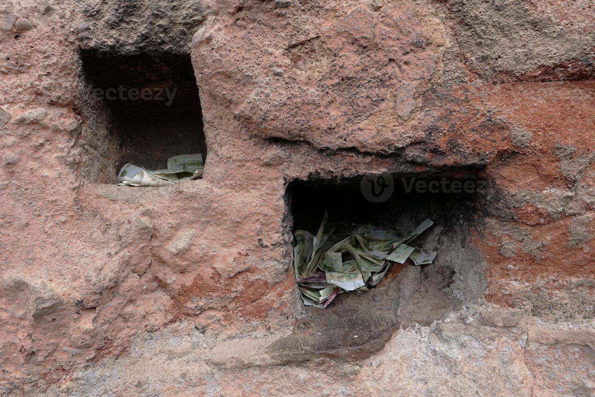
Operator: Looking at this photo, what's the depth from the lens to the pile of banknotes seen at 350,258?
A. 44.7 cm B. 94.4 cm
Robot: B.
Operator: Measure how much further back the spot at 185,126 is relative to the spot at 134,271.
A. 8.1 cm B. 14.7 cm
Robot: B.
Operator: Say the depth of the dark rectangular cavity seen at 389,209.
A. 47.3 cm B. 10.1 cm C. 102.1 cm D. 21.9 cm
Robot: C.
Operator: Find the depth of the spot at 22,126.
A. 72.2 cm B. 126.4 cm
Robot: A.
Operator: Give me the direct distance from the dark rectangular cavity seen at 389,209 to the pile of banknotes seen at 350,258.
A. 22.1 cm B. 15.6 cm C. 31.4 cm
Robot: B.
